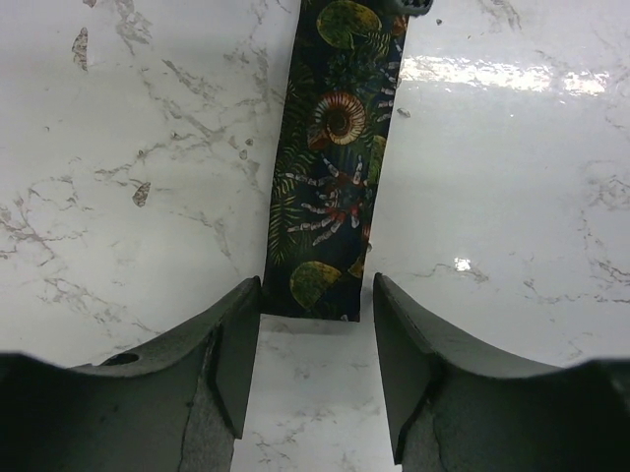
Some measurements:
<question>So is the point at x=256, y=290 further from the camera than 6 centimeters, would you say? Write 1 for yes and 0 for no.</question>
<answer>1</answer>
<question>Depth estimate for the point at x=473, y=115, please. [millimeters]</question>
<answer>Approximately 147 millimeters.</answer>
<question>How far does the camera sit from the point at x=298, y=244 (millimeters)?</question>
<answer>Approximately 138 millimeters.</answer>
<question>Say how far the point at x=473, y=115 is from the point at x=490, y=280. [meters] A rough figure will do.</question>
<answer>That's roughly 0.06 meters.</answer>
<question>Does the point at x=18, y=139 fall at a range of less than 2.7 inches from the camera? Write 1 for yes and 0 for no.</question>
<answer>0</answer>
